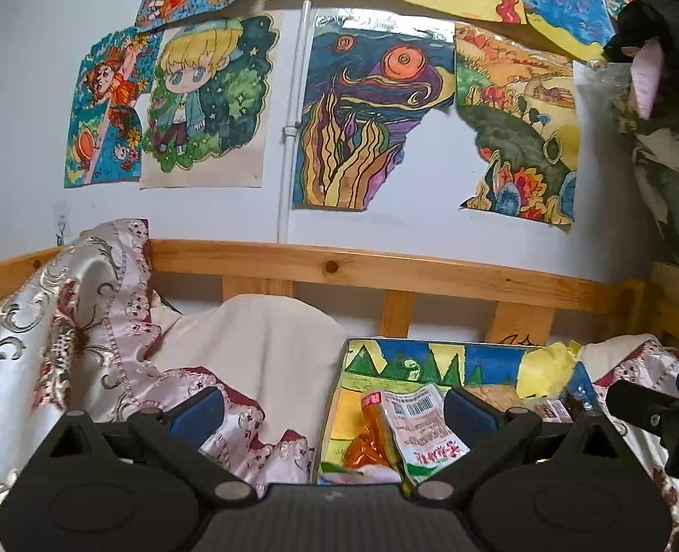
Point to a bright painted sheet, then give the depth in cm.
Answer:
(425, 361), 47.1 cm

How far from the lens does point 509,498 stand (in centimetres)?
4.9

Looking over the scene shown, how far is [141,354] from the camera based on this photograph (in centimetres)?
37.2

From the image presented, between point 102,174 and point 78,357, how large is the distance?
46.0cm

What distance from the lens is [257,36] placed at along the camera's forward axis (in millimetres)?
523

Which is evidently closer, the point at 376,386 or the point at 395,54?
the point at 376,386

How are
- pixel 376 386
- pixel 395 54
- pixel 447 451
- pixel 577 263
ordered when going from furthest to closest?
pixel 577 263, pixel 395 54, pixel 376 386, pixel 447 451

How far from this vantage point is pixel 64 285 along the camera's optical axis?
11.71 inches

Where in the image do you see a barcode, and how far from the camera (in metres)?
(420, 404), 0.402 metres

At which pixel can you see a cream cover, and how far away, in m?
(262, 347), 0.439 m

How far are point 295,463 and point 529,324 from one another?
1.452ft

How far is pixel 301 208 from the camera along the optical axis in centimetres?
58.3

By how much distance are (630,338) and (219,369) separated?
0.627 m

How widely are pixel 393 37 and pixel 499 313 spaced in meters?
0.520

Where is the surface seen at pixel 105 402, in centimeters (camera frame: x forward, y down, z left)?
(30.6, 13.7, 26.7)

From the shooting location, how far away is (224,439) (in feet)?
0.952

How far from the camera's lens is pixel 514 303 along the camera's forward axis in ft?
1.701

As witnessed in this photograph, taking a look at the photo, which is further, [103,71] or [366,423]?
[103,71]

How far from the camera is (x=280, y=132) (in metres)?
0.558

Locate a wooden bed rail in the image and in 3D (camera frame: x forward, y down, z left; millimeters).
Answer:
(379, 267), at (524, -13, -60)

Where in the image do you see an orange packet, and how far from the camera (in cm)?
(370,440), 33.4 cm

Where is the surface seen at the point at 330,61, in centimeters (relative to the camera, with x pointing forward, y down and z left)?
(52.8, -38.3, 1.4)
